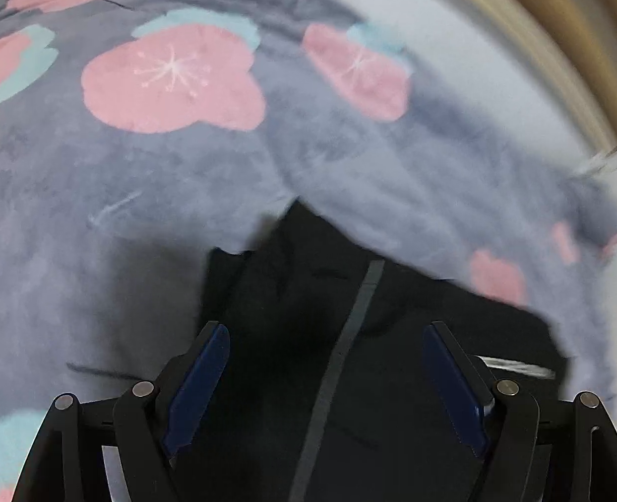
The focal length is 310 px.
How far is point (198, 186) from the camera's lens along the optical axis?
0.875 feet

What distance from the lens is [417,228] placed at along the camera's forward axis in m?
0.385

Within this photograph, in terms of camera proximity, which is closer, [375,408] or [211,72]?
[375,408]

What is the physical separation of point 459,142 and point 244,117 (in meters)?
0.433

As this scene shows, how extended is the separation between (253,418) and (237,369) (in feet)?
0.121

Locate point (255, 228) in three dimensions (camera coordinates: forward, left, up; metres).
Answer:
(0.282, 0.049, 0.021)

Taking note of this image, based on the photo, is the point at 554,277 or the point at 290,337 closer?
the point at 290,337

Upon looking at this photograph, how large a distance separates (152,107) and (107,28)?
0.204 metres

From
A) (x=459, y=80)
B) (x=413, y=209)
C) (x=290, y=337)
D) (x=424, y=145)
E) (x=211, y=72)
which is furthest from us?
(x=459, y=80)

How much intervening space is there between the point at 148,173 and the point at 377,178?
27.8 cm

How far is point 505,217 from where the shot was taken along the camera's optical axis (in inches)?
20.14

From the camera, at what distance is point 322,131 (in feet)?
1.220

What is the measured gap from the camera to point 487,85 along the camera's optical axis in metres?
0.568

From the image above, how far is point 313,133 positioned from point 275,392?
0.970 ft

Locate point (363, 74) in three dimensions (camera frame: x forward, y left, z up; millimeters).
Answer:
(450, -90, 297)

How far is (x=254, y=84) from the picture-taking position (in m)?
0.343

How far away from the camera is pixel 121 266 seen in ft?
0.706

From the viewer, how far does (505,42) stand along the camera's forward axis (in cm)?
45.2

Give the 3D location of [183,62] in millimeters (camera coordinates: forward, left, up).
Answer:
(304, 159, 229)

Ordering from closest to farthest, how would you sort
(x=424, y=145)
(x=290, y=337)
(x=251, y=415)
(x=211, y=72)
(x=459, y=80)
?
(x=251, y=415) < (x=290, y=337) < (x=211, y=72) < (x=424, y=145) < (x=459, y=80)

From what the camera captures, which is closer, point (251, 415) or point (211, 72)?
point (251, 415)

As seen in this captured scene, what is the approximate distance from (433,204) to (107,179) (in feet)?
1.369

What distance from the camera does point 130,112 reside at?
254mm
